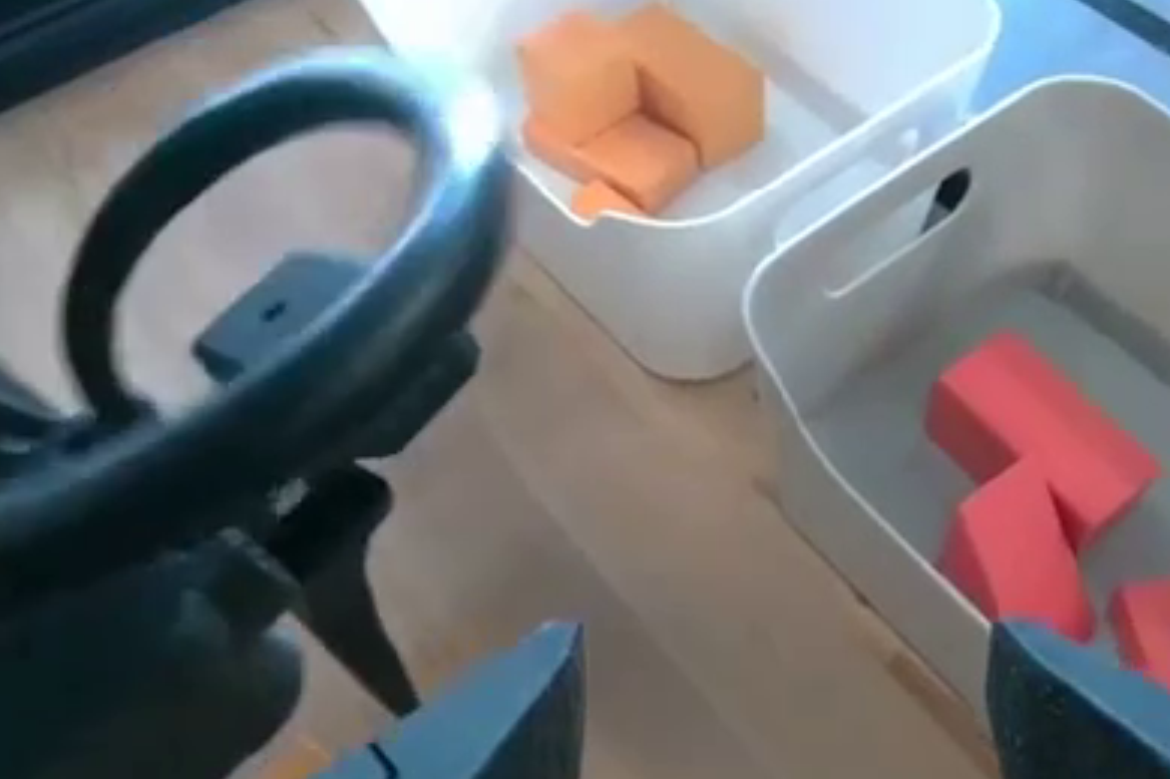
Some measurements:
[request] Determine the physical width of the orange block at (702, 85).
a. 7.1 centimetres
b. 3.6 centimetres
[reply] b
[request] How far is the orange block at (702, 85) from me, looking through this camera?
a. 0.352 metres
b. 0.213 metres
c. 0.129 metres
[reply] a
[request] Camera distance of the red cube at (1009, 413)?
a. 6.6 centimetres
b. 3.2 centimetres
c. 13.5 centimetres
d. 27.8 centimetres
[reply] d
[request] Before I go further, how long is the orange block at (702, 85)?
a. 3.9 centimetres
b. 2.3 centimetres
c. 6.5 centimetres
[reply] c
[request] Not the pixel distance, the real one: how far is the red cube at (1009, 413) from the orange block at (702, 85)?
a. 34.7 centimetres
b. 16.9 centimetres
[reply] b
